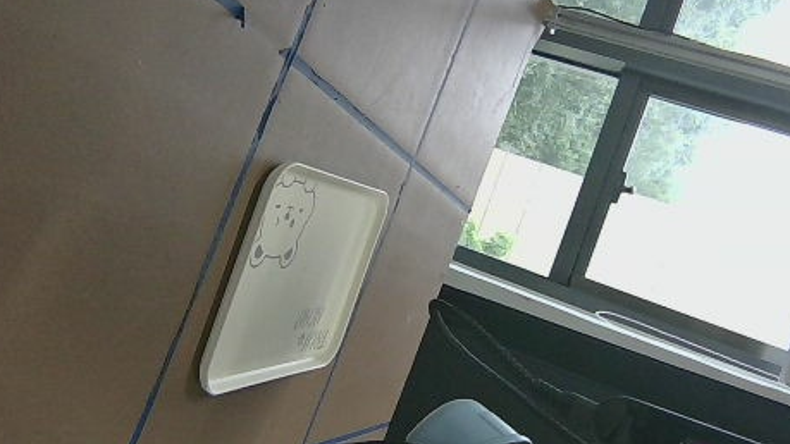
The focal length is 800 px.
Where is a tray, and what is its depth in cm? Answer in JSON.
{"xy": [300, 269], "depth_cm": 82.7}
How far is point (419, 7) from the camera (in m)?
0.896
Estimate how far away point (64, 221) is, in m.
0.485
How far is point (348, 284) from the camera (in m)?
0.973
